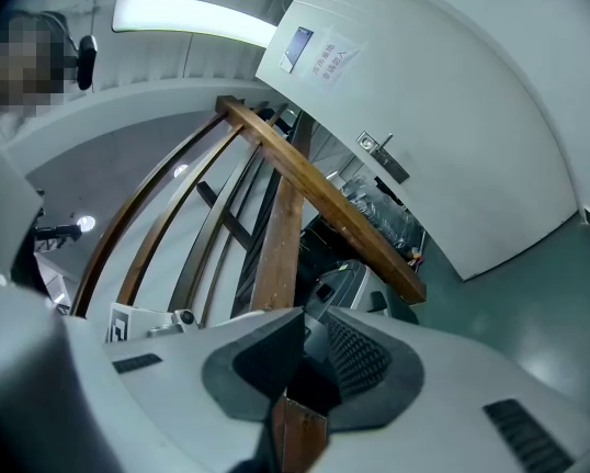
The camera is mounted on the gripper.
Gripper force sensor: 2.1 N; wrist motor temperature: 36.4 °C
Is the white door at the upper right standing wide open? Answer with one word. No
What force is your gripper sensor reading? It reads 2.1 N.
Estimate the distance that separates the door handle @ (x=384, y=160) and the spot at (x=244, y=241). Somewhere around 6.4 ft.
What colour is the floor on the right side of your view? The floor is a greyish green.
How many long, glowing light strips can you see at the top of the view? There is one long, glowing light strip.
